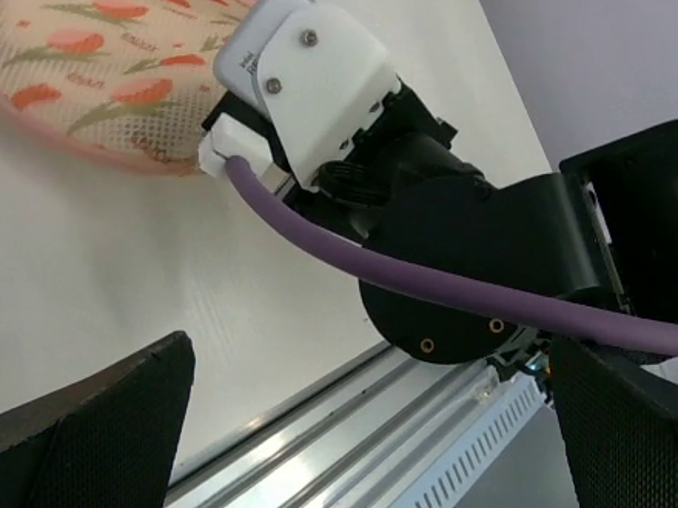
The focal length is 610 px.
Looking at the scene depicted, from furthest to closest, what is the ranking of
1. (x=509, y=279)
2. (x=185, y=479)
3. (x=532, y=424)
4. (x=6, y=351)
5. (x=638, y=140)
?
(x=532, y=424) > (x=185, y=479) > (x=6, y=351) > (x=638, y=140) > (x=509, y=279)

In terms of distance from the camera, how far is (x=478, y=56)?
2.465ft

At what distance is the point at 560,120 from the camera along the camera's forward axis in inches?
33.33

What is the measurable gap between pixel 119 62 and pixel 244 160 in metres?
0.18

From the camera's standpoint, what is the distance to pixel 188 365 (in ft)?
0.49

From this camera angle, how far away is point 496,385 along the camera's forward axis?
55.7 centimetres

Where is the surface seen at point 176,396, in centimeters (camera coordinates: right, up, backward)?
(-3.7, -3.2, -13.8)

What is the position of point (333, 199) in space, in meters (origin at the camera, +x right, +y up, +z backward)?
(-0.002, 0.023, -0.253)

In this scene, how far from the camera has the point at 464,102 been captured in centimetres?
69.2

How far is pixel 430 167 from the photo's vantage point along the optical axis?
0.811ft

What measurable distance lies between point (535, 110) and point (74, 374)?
29.34 inches

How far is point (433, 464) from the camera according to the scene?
1.540 ft

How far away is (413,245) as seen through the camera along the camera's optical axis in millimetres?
180

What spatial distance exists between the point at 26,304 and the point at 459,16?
629 millimetres

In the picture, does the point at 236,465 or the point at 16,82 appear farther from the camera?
the point at 236,465

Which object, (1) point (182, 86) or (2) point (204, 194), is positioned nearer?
(1) point (182, 86)

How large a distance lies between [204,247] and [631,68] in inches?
25.56

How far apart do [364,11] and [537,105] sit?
0.37 meters

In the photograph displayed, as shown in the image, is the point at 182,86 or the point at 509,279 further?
the point at 182,86

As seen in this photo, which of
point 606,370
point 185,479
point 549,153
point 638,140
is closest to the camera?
point 606,370

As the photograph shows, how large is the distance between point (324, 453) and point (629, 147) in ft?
0.94

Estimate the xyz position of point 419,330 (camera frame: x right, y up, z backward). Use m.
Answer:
(0.024, -0.022, -0.175)

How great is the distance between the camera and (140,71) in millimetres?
345
